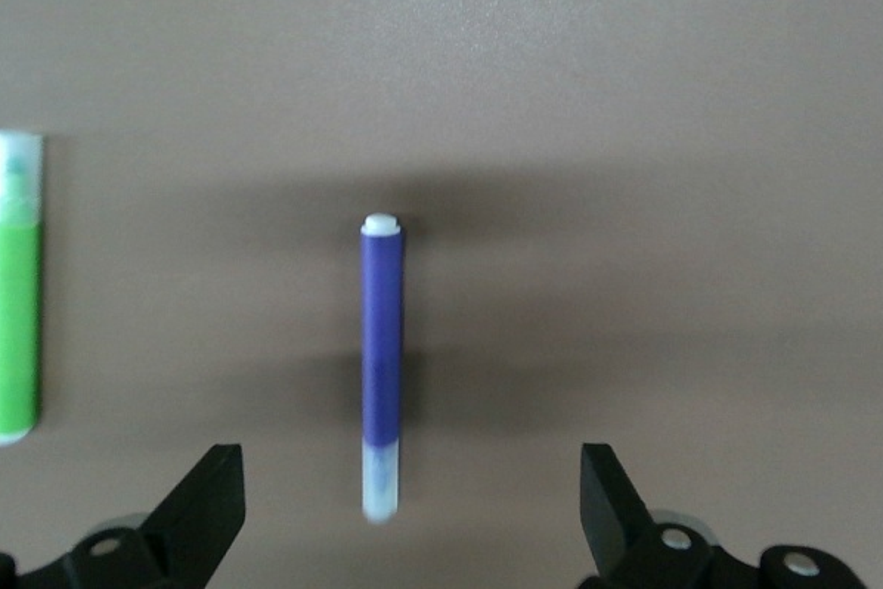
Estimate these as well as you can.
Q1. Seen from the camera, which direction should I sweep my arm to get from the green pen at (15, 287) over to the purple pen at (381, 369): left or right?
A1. right

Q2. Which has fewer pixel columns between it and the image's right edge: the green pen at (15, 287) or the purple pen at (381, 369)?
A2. the purple pen

